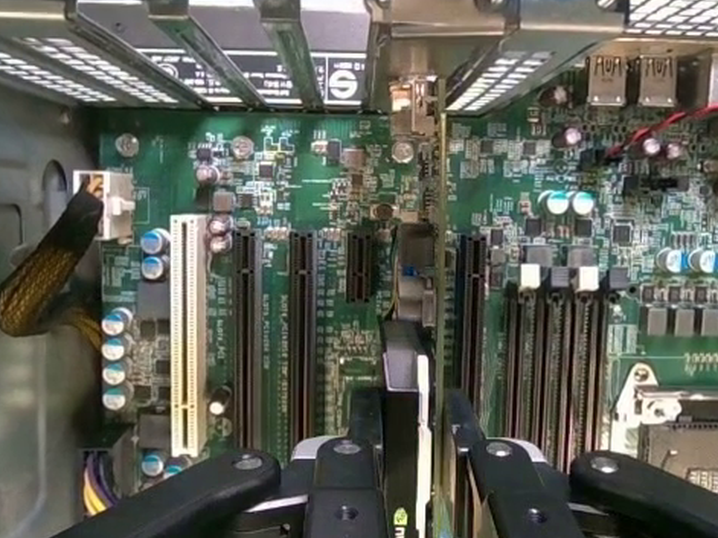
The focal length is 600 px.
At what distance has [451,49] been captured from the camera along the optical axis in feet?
0.410

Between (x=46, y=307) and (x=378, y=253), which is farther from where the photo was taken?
(x=378, y=253)

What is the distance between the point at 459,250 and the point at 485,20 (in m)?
0.116

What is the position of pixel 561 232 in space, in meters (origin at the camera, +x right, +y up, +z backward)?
(0.075, 0.014, -0.222)

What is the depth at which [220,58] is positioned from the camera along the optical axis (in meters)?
0.143

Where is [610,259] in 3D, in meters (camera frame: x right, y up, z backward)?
(0.094, 0.004, -0.223)

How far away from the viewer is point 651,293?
22.4 cm

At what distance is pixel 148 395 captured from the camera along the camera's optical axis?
0.224m

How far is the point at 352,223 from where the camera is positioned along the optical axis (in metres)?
0.221

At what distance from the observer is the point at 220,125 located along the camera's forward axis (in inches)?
8.53

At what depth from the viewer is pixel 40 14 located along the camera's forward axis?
0.106 meters

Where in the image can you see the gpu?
[404,517]

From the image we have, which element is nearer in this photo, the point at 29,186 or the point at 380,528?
the point at 380,528

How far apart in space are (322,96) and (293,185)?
0.037 m

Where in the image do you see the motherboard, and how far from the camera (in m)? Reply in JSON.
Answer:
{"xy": [317, 180], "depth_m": 0.219}

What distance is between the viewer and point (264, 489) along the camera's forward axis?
100 mm

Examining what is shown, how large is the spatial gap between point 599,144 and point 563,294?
0.190ft

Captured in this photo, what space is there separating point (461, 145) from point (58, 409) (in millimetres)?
170

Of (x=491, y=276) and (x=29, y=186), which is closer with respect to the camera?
(x=29, y=186)
